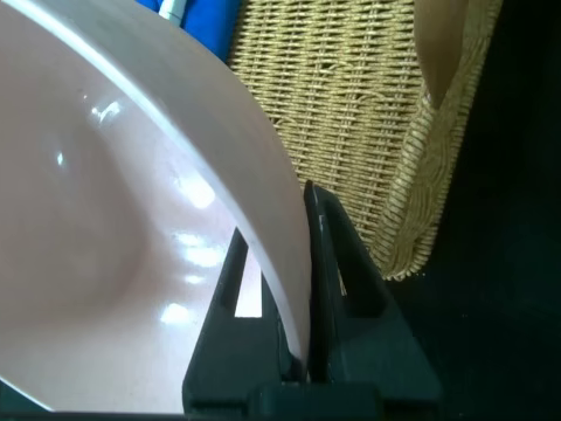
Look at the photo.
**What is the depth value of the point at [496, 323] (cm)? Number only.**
19.3

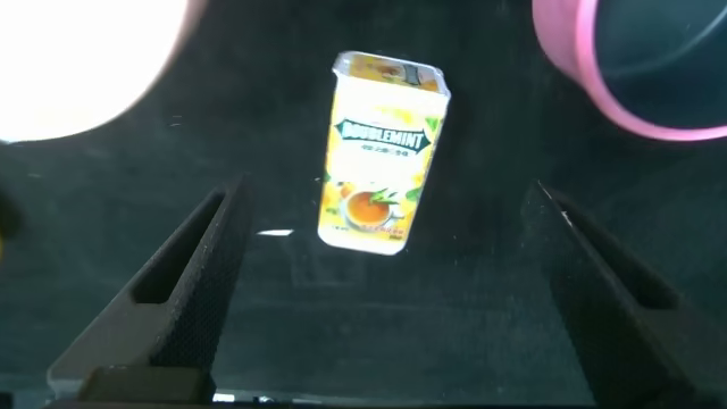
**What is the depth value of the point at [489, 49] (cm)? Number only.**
15.4

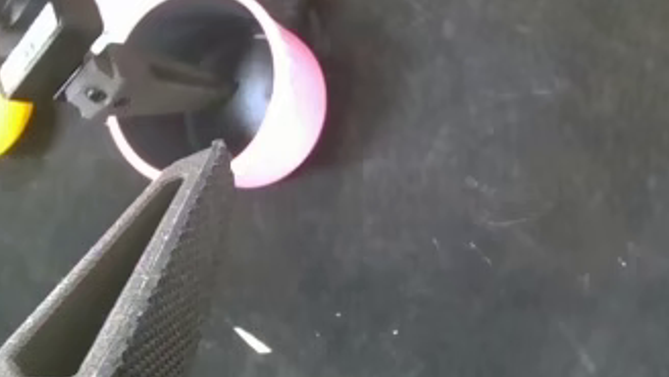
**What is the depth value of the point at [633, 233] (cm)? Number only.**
26.6

